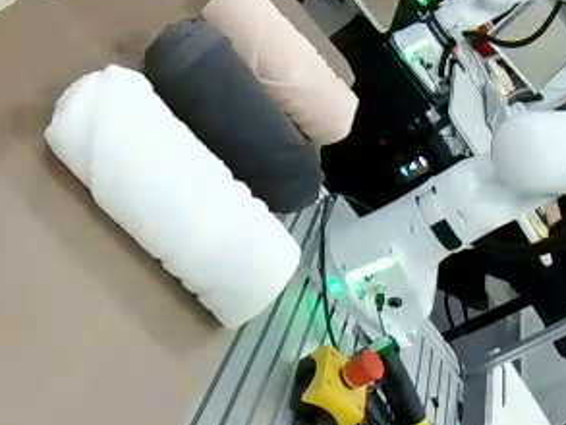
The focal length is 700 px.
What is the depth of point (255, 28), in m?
0.743
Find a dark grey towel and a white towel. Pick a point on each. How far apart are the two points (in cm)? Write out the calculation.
Dark grey towel: pixel (196, 70), depth ≈ 60.1 cm
White towel: pixel (143, 167), depth ≈ 47.3 cm
Difference in the image plane ≈ 10.9 cm
Depth difference = 60.1 - 47.3 = 12.8 cm
Straight-line distance = √(difference in the image plane² + depth difference²) = √(10.9² + 12.8²) = 16.8 cm
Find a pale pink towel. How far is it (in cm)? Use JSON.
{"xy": [315, 99], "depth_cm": 77.3}
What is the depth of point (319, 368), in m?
0.808
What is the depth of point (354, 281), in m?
0.997
